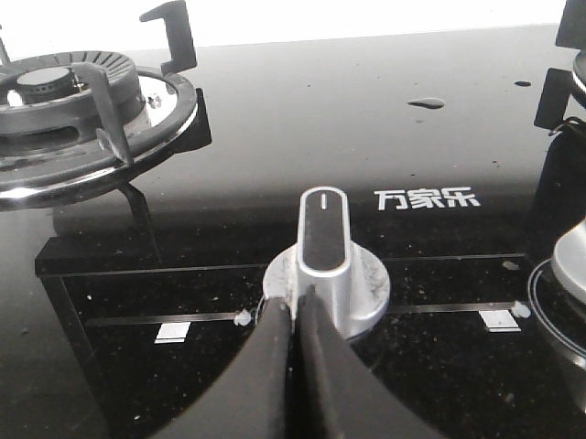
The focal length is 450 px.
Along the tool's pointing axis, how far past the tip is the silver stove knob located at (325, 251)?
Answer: 18 millimeters.
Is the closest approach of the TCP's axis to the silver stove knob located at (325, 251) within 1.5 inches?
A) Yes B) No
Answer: A
